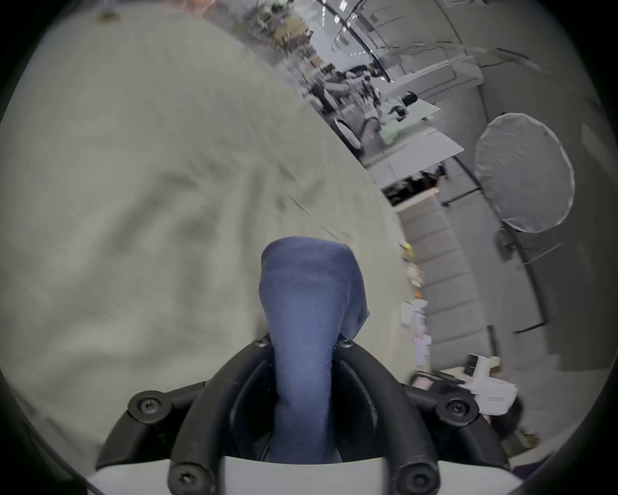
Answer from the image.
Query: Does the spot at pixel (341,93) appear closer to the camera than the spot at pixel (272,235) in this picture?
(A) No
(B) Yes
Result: A
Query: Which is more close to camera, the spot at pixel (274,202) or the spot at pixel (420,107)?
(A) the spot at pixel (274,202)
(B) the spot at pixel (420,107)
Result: A
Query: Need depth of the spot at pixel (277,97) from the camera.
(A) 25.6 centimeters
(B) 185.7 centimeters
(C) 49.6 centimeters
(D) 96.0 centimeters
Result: C
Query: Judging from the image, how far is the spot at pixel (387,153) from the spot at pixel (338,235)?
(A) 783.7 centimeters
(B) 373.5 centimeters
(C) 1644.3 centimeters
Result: B
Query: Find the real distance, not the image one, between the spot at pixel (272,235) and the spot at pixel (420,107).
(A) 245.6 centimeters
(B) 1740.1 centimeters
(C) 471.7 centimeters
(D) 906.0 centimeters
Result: C
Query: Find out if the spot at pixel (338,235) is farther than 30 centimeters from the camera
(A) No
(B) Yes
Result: B
